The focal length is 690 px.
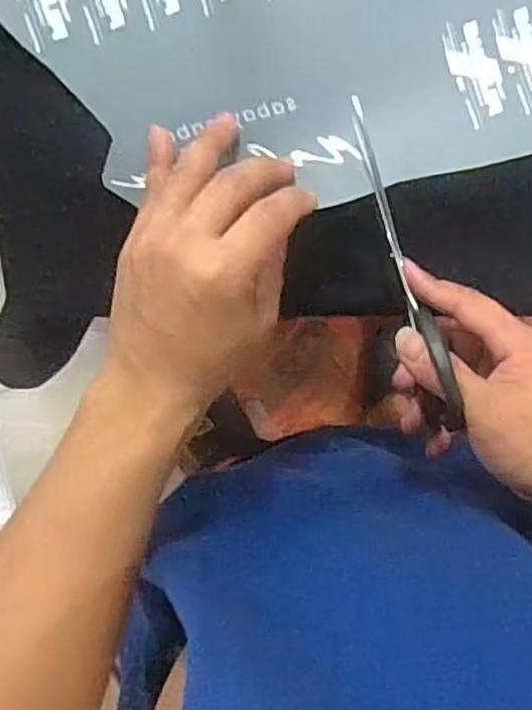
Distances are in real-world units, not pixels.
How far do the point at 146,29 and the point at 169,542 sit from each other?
27.4 cm

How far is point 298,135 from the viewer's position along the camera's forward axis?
39.2cm

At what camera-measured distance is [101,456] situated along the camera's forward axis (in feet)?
1.110

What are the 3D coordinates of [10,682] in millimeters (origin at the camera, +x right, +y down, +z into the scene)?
(-104, 137, 298)

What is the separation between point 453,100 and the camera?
382 millimetres

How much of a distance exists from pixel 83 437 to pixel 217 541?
85 millimetres

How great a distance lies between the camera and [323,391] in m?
1.309

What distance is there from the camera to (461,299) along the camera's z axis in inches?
13.98

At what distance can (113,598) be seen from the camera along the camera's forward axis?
12.99 inches

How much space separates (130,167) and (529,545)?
294 mm

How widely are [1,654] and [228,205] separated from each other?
22.2 cm

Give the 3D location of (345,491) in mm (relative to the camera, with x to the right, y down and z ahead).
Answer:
(50, 84, 413)

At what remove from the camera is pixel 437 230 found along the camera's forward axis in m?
0.419

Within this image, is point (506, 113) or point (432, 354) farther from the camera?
point (506, 113)

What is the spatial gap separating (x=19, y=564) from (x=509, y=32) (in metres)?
0.376

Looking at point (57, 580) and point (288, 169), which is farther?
point (288, 169)

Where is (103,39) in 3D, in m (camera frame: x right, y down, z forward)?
(-0.083, -0.167, 0.390)

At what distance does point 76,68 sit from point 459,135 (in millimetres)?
209

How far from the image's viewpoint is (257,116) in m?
0.392

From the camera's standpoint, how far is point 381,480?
42.2 centimetres
